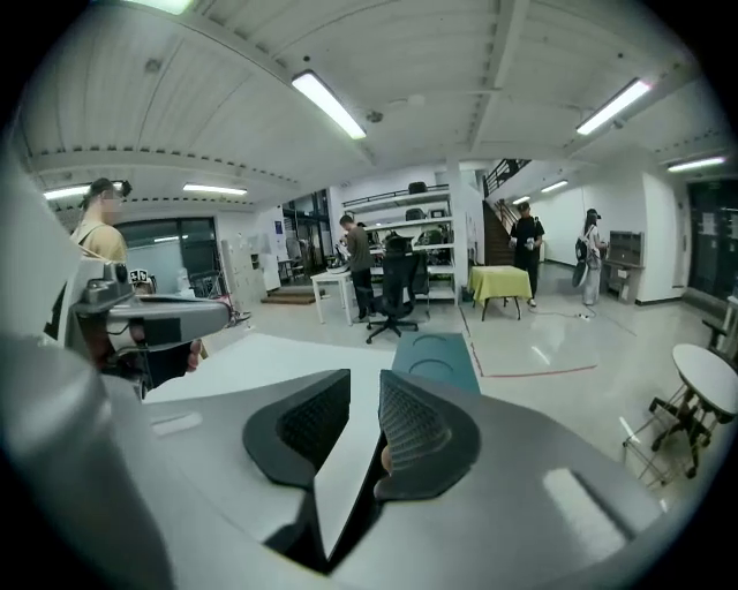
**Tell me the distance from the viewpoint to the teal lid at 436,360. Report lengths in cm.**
31.3 cm

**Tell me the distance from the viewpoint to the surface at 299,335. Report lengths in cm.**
242.2 cm

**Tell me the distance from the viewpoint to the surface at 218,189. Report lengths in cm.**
232.5 cm

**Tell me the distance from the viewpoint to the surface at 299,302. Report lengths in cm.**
393.3 cm

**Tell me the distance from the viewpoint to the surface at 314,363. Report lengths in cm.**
46.8 cm

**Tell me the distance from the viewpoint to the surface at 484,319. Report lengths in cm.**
213.3 cm

